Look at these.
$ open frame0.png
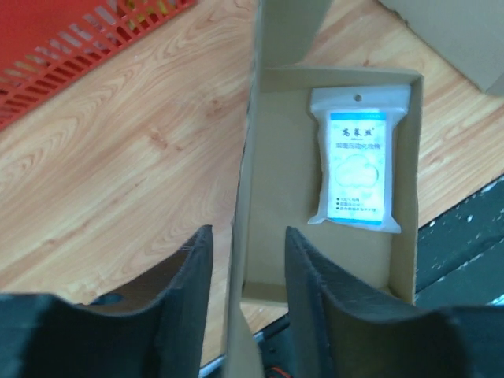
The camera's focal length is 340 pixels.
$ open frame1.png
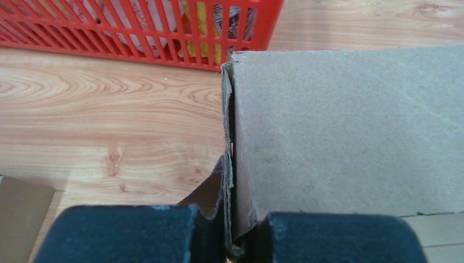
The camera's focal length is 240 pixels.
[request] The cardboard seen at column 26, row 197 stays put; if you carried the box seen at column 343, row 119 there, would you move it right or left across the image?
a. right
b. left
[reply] b.
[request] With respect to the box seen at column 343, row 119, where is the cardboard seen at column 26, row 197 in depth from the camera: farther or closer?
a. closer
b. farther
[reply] b.
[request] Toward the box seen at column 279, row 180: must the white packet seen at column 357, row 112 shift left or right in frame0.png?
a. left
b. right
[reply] a.
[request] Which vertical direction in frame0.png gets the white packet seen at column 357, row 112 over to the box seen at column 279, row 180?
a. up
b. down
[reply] b.
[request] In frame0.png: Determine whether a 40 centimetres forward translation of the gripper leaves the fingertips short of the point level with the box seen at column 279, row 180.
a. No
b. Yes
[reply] a.
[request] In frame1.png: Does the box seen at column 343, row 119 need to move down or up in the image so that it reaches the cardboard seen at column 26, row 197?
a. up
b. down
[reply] b.
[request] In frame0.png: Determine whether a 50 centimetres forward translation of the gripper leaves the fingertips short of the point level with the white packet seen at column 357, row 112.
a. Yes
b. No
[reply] b.
